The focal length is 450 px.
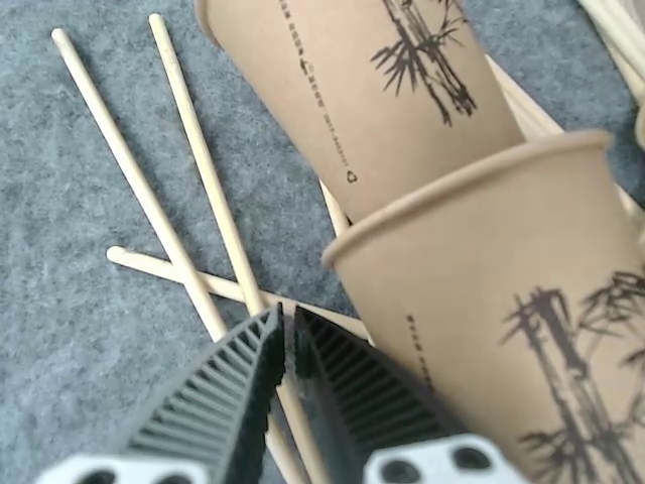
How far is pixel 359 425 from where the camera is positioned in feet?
0.267

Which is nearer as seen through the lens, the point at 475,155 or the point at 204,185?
the point at 475,155

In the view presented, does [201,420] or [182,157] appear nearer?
[201,420]

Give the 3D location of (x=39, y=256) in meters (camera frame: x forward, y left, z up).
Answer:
(0.154, 0.095, -0.005)

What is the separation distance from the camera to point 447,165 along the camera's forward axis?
10.6 cm

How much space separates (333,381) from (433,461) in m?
0.029

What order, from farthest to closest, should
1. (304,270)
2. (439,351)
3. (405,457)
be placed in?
(304,270)
(439,351)
(405,457)

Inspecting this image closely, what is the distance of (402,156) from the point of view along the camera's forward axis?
10.9 centimetres

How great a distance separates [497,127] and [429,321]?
52 millimetres

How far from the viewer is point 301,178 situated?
0.162m

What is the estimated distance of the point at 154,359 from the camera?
5.73 inches

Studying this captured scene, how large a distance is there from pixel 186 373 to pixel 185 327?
0.054 m

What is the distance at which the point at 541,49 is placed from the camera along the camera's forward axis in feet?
0.583

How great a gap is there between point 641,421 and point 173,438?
8.2cm

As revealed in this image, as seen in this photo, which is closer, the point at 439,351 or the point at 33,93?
the point at 439,351

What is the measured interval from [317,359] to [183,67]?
0.129m

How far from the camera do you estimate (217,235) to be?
15.7 centimetres

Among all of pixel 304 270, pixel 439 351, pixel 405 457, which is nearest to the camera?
pixel 405 457

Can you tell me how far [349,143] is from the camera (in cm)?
11.6

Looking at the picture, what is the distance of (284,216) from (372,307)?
67mm

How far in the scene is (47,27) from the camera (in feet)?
0.581

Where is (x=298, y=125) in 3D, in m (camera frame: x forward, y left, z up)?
(0.127, 0.006, 0.032)

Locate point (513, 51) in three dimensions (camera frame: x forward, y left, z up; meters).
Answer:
(0.177, -0.074, 0.074)
